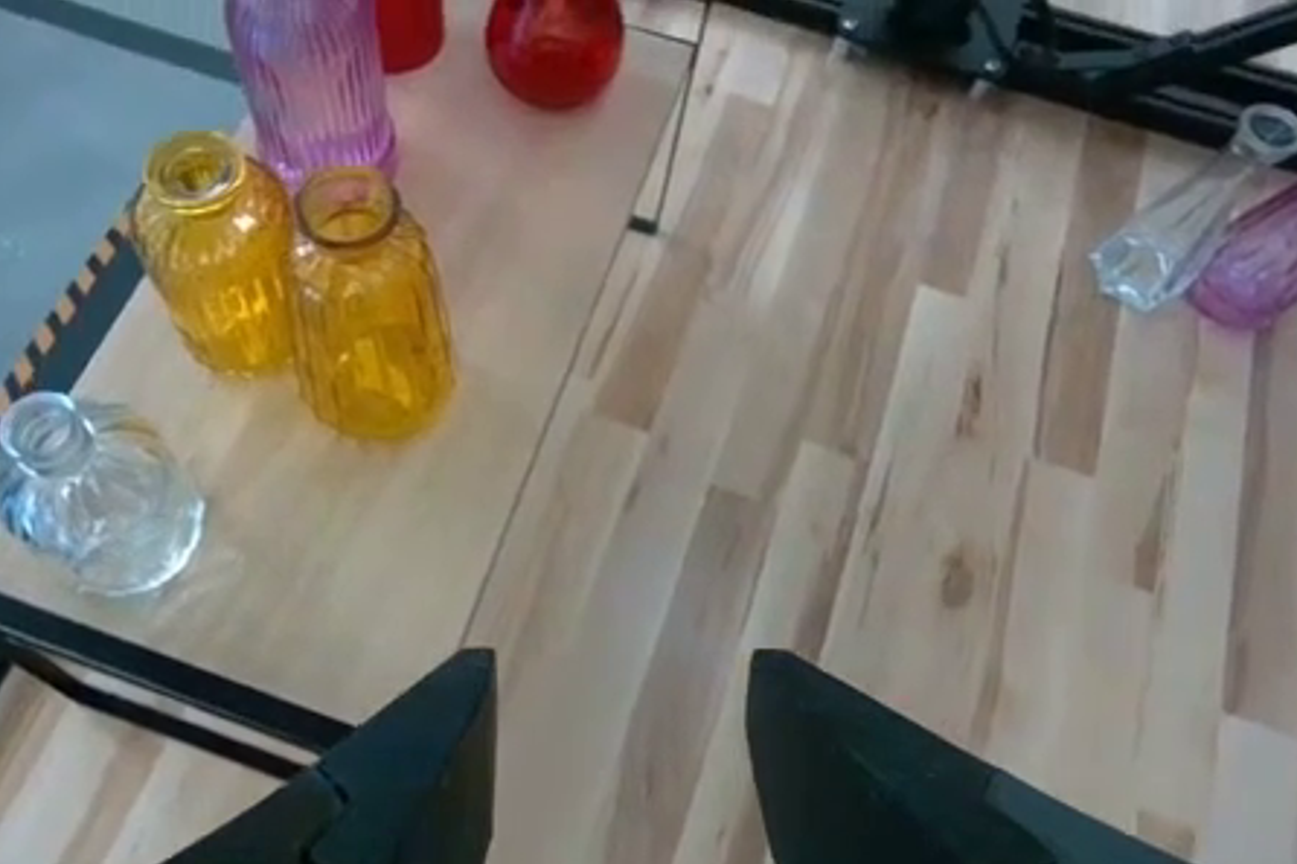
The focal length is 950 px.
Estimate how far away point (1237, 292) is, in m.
0.611
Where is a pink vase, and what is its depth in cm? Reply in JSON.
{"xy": [1278, 254], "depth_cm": 58.5}
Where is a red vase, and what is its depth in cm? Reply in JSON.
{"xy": [533, 42], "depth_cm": 44.4}
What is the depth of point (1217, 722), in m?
0.520
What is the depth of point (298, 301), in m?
0.338
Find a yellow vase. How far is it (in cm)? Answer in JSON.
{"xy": [210, 216], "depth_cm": 33.1}
